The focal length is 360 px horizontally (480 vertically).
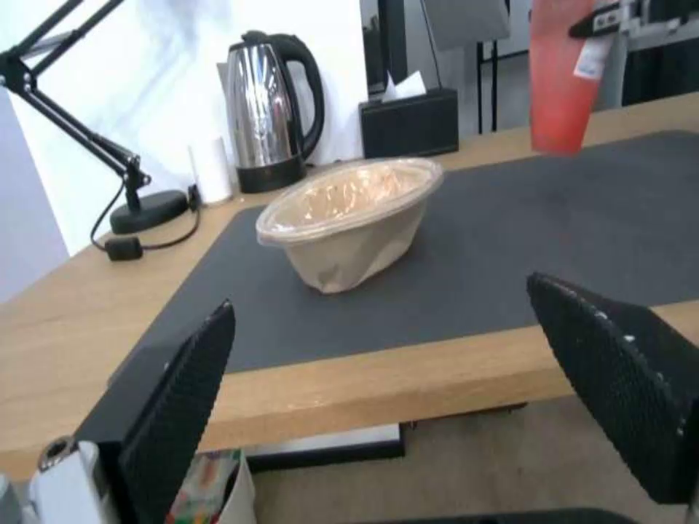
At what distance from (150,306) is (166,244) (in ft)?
0.55

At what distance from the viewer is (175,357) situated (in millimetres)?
89

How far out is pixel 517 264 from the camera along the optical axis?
13.93 inches

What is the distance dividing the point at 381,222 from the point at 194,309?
8.64 inches

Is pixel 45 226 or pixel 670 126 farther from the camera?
pixel 45 226

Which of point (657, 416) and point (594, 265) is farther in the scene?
point (594, 265)

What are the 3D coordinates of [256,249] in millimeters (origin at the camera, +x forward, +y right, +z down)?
(502, -129, -21)

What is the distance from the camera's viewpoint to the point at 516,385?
0.809ft

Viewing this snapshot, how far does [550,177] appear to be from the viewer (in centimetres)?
53.7

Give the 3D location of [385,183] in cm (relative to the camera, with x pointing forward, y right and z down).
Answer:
(44.4, 4.5, -7.9)

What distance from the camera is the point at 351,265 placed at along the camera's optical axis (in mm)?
341

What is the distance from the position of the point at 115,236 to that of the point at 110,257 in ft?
0.47

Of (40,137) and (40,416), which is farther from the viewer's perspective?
(40,137)

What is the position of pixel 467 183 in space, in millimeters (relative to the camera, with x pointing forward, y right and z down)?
(571, 189, -102)

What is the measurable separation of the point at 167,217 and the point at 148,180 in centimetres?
7.3

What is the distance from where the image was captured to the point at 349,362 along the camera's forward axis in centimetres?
28.3

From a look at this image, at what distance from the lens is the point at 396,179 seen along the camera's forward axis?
0.44m

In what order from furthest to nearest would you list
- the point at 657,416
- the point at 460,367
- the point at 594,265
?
1. the point at 594,265
2. the point at 460,367
3. the point at 657,416

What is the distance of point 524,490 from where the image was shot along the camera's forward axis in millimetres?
1158

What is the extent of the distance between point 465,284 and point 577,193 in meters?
0.24

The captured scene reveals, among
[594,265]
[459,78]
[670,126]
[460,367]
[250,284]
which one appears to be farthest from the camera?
[459,78]

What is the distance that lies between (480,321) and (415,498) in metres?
1.05

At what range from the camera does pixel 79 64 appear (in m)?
0.82
